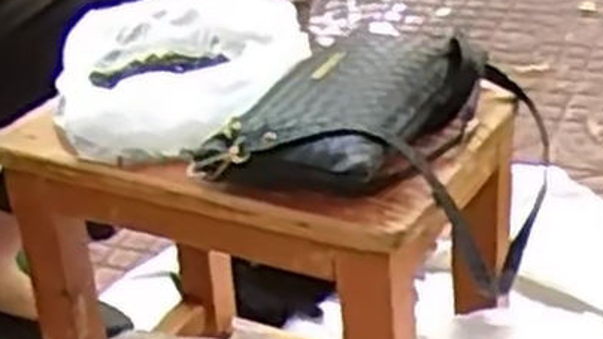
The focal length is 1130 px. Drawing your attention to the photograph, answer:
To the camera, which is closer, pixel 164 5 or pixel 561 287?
pixel 164 5

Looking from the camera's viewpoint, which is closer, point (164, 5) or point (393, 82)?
point (393, 82)

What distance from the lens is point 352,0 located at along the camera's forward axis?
74.39 inches

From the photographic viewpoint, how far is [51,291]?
82.1 cm

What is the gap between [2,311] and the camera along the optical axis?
3.768 ft

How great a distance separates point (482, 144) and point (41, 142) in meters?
0.30

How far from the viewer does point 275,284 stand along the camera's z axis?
3.708ft

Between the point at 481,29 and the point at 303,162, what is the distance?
116.6 cm

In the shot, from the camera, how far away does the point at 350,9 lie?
186.4 centimetres

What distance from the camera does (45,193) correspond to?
30.79 inches

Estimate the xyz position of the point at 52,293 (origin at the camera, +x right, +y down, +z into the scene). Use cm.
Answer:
(-18.3, 9.1, 82.2)

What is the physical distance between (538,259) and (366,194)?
523 millimetres

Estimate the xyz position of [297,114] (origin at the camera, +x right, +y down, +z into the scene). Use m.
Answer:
(-0.002, -0.034, 0.688)

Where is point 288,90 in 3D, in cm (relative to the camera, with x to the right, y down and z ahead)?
(-0.8, -5.1, 72.6)

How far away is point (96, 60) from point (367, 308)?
0.940ft

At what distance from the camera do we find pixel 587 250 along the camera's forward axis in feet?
3.90

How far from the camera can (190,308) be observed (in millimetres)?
1040

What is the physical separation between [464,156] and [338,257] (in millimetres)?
111

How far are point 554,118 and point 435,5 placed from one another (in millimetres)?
415

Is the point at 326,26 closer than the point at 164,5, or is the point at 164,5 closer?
the point at 164,5

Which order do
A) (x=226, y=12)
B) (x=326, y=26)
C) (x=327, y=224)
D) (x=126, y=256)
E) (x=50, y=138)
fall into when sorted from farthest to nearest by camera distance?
(x=326, y=26)
(x=126, y=256)
(x=226, y=12)
(x=50, y=138)
(x=327, y=224)

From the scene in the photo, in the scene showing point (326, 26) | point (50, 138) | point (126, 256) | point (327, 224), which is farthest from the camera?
point (326, 26)

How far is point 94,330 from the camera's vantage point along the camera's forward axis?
0.86 m
